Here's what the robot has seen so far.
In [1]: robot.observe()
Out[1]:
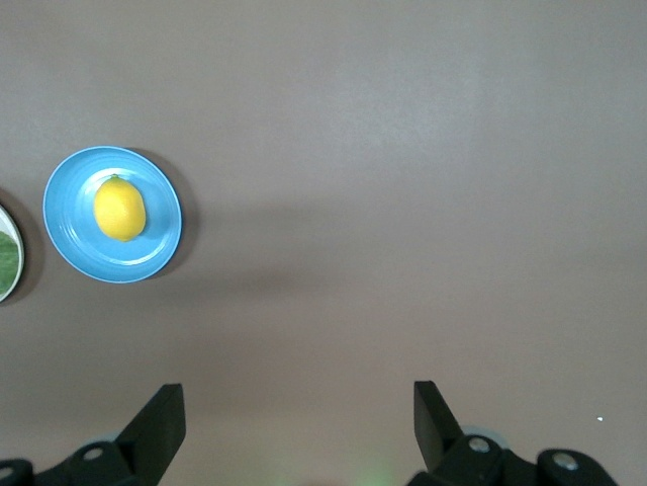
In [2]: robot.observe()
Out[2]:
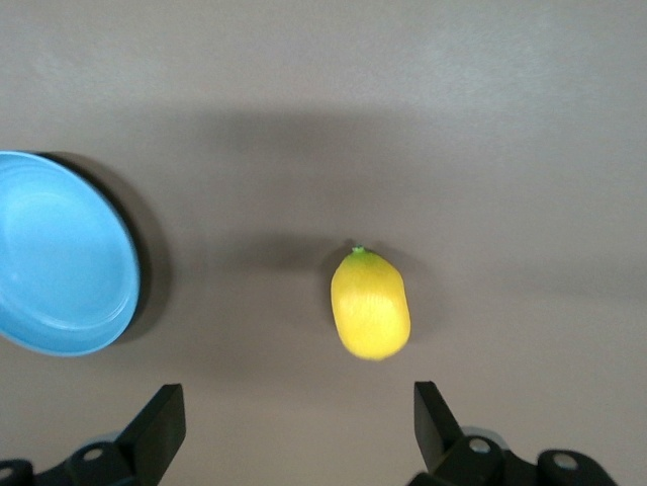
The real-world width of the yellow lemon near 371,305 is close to 58 mm.
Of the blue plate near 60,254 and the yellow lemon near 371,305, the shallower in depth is the yellow lemon.
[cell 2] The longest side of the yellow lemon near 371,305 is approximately 92 mm.
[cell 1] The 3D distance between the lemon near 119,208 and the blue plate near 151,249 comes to 83 mm.
